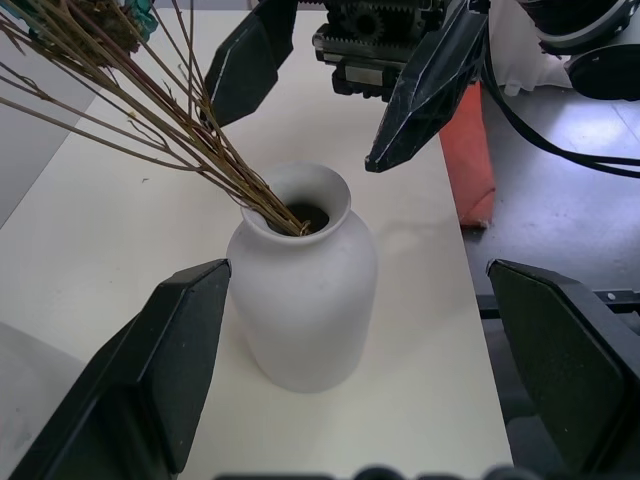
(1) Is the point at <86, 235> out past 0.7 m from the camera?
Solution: no
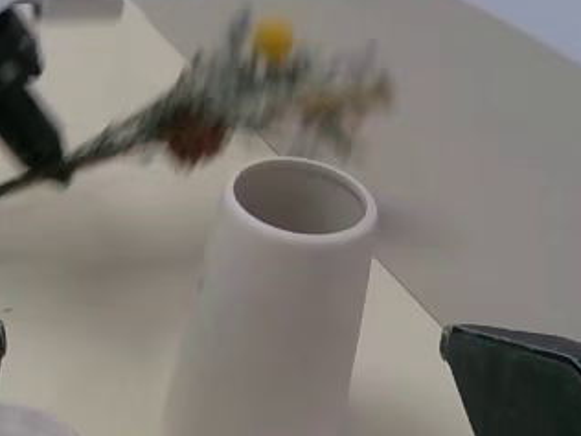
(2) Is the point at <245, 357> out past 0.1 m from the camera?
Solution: yes
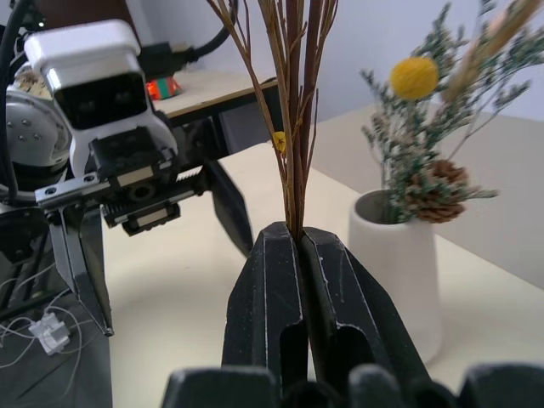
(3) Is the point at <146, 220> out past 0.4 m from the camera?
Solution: no
